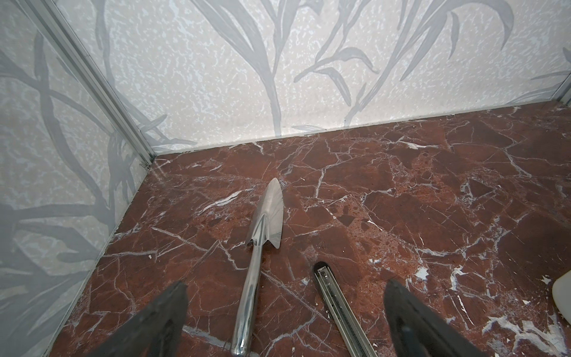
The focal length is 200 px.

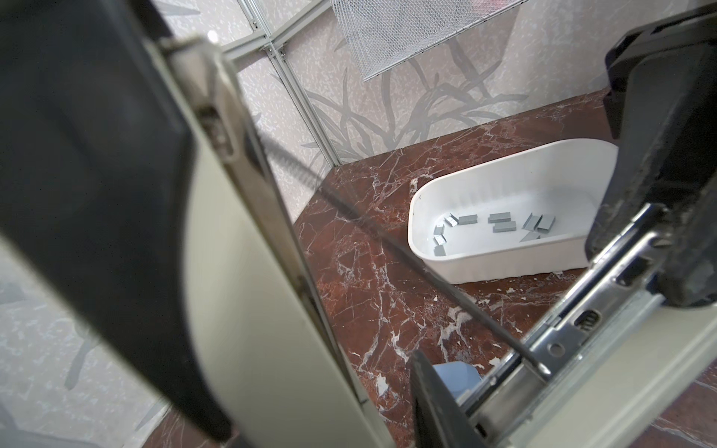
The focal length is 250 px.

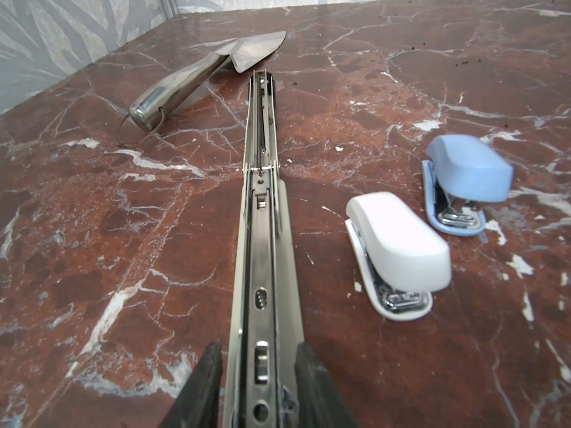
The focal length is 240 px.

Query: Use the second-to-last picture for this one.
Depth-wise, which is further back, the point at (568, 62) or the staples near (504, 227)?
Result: The point at (568, 62) is deeper.
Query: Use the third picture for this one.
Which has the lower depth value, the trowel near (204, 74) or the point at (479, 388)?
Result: Pretty sure it's the point at (479, 388).
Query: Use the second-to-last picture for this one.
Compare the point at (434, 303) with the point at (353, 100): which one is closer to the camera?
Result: The point at (434, 303) sits closer.
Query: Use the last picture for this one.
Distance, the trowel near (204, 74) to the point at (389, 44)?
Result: About 0.242 metres, straight-line.
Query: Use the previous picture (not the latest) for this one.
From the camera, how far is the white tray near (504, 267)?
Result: Its depth is about 0.287 metres.
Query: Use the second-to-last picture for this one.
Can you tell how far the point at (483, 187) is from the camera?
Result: Around 0.394 metres.
